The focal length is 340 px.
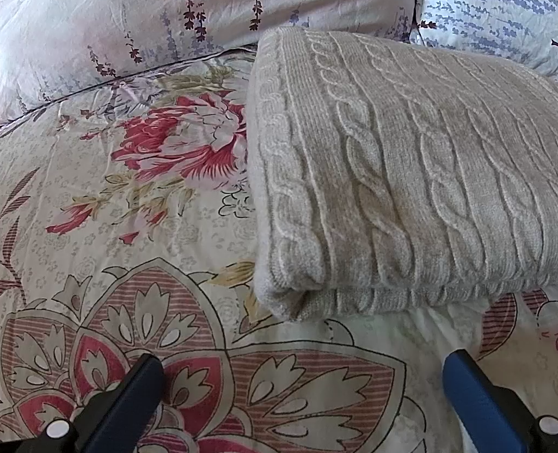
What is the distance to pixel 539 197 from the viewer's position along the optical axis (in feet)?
0.320

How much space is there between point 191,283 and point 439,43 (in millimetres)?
333

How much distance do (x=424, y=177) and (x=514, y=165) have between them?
0.137 feet

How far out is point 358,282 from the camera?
0.098 m

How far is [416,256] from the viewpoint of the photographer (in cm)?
9.8

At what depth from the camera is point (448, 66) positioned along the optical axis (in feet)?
0.524

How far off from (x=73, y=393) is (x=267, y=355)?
0.084 meters

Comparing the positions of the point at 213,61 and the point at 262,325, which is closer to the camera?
the point at 262,325

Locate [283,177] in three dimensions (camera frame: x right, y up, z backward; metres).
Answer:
(0.002, 0.017, -0.114)

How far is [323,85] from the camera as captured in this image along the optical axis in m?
0.138

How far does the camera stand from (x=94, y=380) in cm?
10.9

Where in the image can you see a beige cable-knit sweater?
[443,170]

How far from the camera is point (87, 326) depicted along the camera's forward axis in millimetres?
125

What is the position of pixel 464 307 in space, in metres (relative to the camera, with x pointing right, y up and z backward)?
(0.075, -0.032, -0.118)

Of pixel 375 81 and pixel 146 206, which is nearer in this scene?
pixel 375 81

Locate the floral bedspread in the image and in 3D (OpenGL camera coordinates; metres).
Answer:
(90, 237), at (-0.102, -0.003, -0.160)

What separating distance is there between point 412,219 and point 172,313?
0.097 metres

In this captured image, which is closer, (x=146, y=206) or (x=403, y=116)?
(x=403, y=116)

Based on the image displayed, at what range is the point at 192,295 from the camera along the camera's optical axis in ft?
0.432
